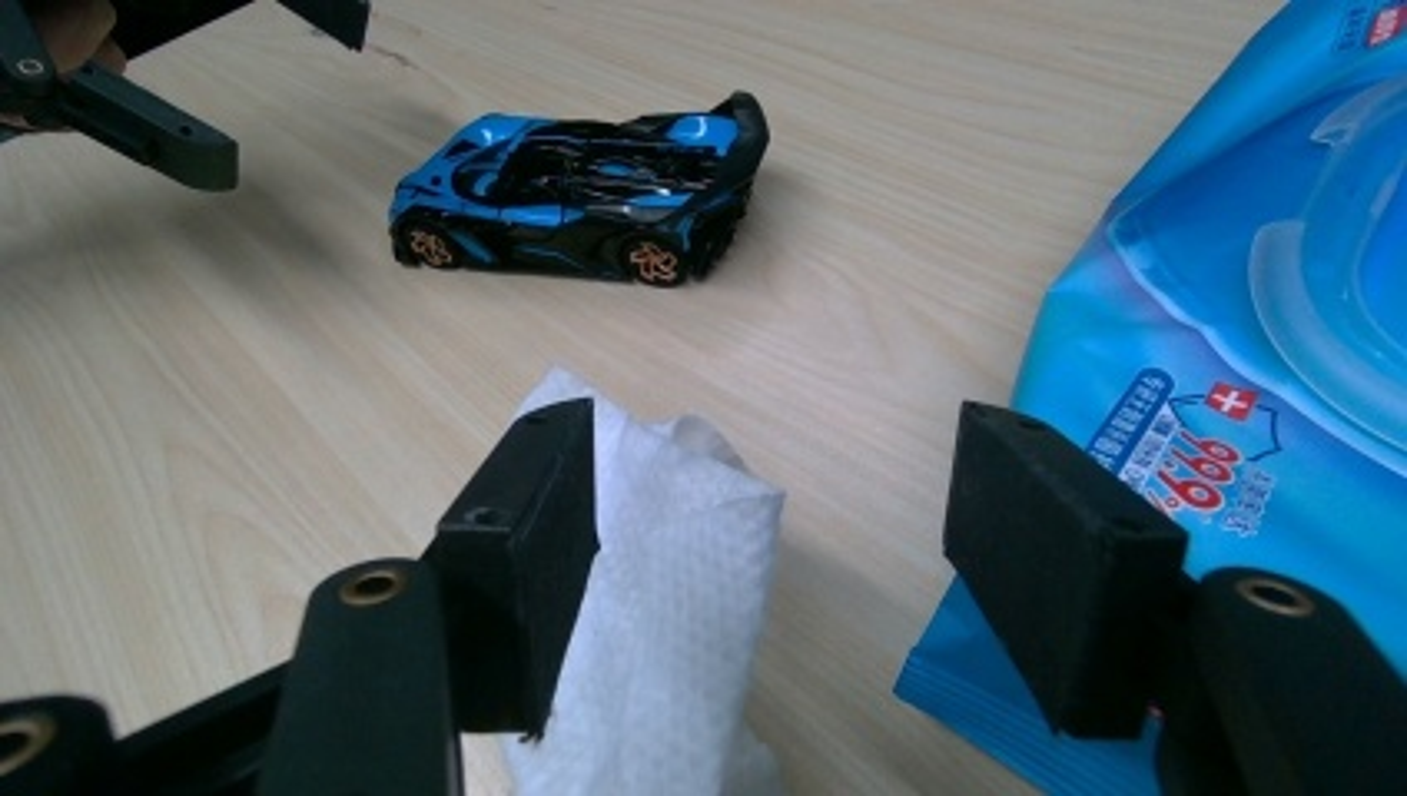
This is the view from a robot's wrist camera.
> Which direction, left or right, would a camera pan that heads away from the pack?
Left.
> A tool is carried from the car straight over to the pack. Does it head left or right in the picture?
Right.
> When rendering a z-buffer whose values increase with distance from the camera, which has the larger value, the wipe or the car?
The car.
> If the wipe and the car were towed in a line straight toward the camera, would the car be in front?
No.
